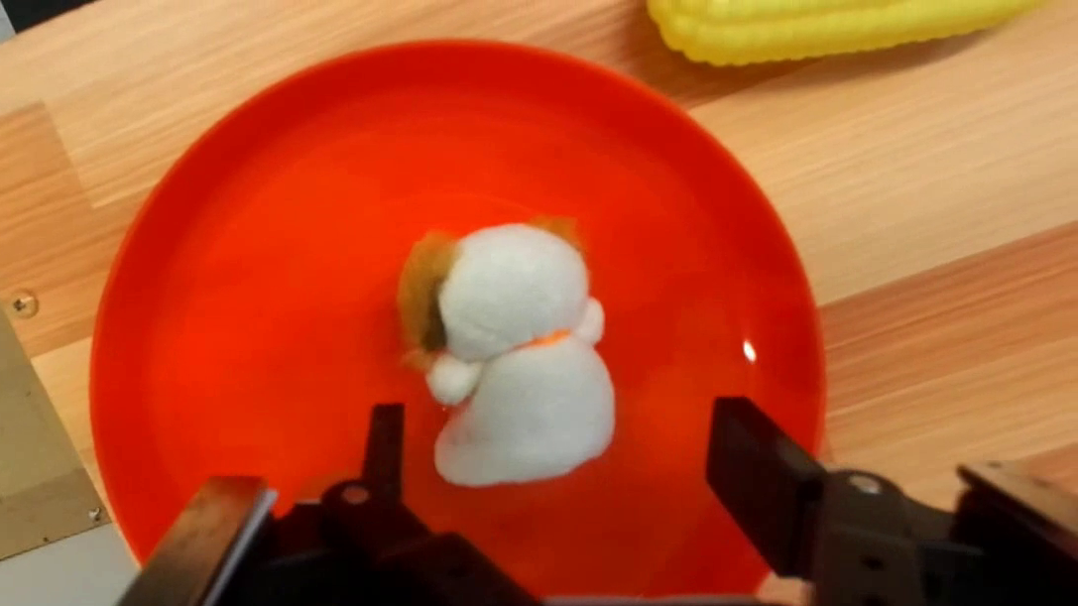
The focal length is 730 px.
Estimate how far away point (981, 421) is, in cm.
19.3
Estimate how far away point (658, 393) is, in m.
0.198
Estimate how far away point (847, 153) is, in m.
0.182
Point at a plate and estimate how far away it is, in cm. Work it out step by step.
Position in the image: (274, 267)
Endpoints: (107, 283), (821, 344)
Size in pixels = sqrt((821 - 107)^2 + (344 - 283)^2) = 717 px
Actual size ≈ 17.6 cm
Distance = focal length * actual size / size in pixels = 730 * 17.6 / 717 = 17.9 cm
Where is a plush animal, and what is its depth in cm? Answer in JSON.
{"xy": [538, 423], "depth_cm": 17.2}
